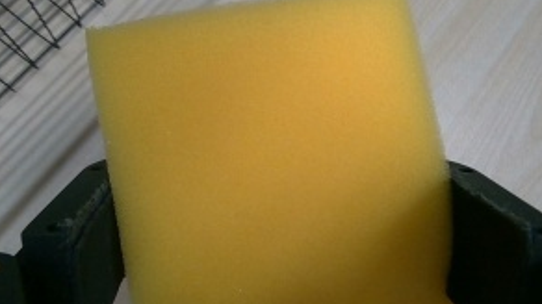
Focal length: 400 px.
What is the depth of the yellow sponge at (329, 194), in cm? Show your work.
Actual size: about 6.7 cm
Edges: (122, 232), (445, 174)
Size in the image = sqrt((445 - 122)^2 + (232 - 174)^2) = 328 px
Depth = focal length * actual size / size in the image = 400 * 6.7 / 328 = 8.2 cm
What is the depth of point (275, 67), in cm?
7.9
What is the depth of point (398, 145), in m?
0.080
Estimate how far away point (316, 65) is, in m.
0.079
